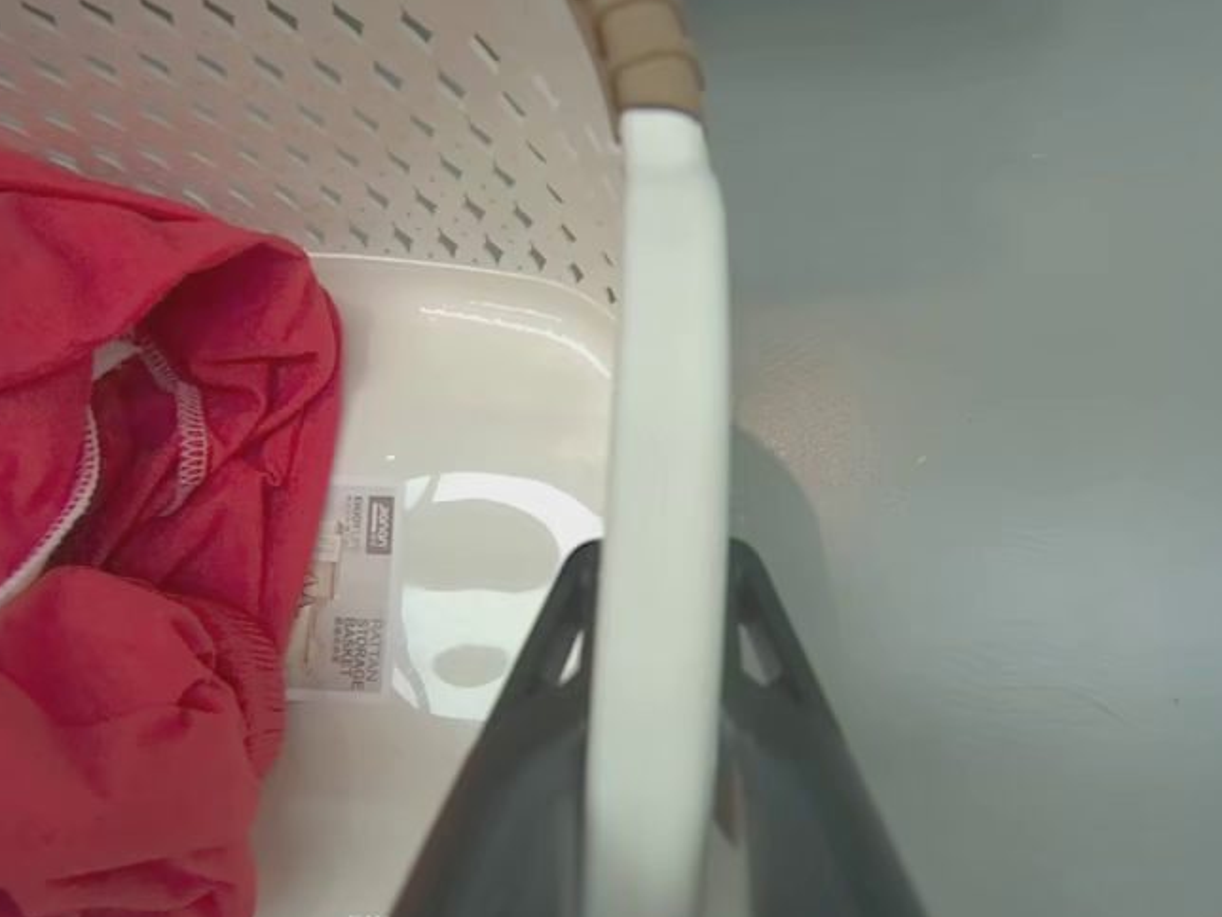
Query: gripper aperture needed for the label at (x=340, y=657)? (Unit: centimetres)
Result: 2
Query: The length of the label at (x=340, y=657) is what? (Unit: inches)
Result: 2
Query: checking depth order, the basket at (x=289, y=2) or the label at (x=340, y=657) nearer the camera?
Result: basket
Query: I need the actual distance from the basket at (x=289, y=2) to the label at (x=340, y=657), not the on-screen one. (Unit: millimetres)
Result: 135
